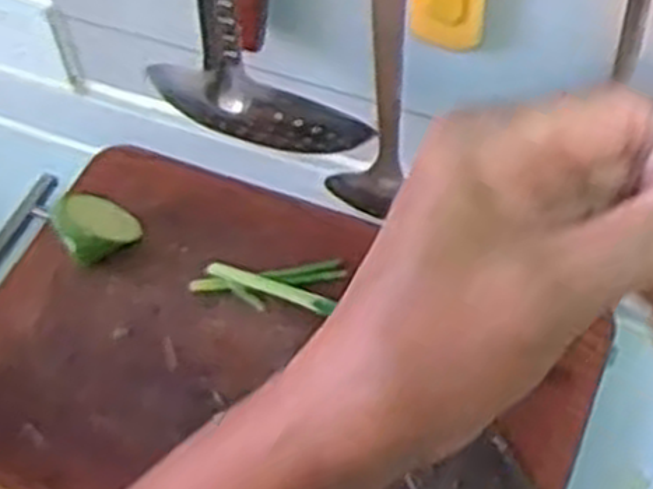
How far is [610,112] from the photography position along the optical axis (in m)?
0.290

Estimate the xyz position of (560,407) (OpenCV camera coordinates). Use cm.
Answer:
(16.3, 11.3, 78.4)

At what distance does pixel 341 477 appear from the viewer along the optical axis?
0.310 meters

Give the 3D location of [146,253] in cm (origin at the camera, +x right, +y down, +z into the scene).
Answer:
(-14.1, 0.7, 86.5)

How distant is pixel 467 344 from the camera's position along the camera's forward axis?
11.15 inches

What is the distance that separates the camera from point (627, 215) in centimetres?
28.5

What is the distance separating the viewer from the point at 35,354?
0.811m

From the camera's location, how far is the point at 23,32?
0.908 metres

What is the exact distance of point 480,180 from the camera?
0.290 meters

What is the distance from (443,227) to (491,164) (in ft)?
0.069

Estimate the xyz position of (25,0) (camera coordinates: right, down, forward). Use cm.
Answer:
(-24.3, -19.7, 87.9)

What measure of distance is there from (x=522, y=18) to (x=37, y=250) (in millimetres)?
432

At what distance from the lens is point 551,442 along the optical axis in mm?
768

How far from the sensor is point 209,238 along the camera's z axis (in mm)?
875
